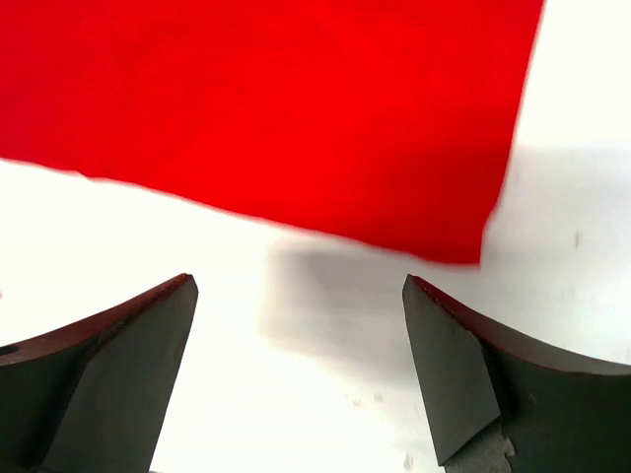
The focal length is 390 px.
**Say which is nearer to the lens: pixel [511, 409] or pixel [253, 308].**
pixel [511, 409]

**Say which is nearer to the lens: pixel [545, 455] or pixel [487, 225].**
pixel [545, 455]

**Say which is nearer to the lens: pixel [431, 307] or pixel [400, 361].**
pixel [431, 307]

